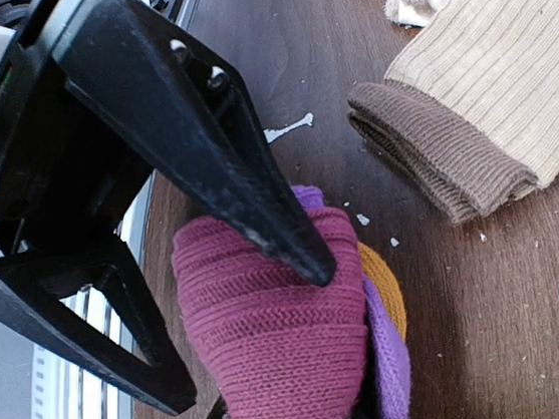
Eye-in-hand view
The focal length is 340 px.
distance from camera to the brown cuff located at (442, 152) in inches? 3.6 in
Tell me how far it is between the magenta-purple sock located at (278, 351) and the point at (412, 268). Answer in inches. 2.3 in
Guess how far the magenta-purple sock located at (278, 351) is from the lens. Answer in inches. 2.4 in
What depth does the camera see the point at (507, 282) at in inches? 3.3 in
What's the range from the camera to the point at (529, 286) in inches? 3.1 in
